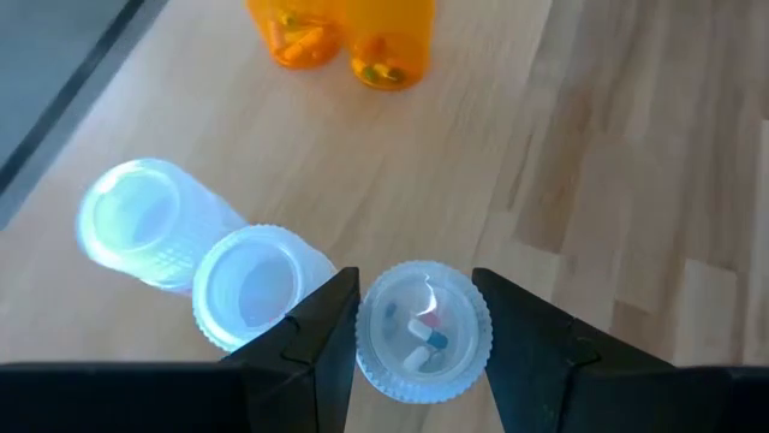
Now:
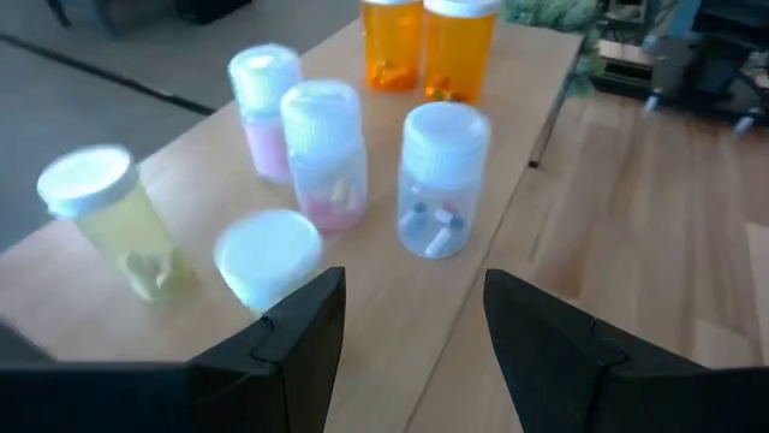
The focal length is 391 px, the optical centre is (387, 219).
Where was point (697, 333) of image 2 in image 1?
[684, 274]
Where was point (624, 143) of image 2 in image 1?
[631, 12]
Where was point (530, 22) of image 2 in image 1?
out of view
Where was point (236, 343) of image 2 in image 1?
on the gripper
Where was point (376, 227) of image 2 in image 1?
hidden
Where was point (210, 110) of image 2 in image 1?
out of view
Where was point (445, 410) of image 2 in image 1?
hidden
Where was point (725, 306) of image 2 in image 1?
[718, 236]
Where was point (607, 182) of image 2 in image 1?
[605, 78]
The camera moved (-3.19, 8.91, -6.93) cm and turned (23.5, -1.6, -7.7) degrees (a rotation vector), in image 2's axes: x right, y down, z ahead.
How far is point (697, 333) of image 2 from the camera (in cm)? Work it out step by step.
Same point in image 1: (684, 274)
Lens distortion: small
With the camera's turn undone = (684, 274) rotated by (-23.5, 1.6, 7.7) degrees = (737, 515)
Disparity in y = 515 - 333 = 182 px
Pixels from centre = 515 - 219 = 296 px
Depth = (focal length · move down - pixels from centre · move ahead) / disparity = (391 · 8.91 - 296 · (-6.93)) / 182 = (3483.81 - (-2051.28)) / 182 = 5535.09 / 182 = 30.4 cm
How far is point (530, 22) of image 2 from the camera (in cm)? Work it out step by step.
Same point in image 1: out of view, so can't triangulate
Depth ≈ 41.7 cm
